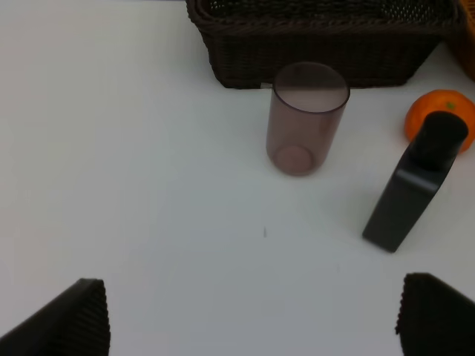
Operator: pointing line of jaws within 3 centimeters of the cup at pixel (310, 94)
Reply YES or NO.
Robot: NO
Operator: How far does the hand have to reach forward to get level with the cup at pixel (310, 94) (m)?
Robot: 0.303
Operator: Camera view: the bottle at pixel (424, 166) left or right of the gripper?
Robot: right
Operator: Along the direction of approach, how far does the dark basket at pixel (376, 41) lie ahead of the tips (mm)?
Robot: 378
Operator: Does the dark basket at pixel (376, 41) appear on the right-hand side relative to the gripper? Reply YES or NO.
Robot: YES
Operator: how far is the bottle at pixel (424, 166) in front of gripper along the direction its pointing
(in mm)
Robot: 210
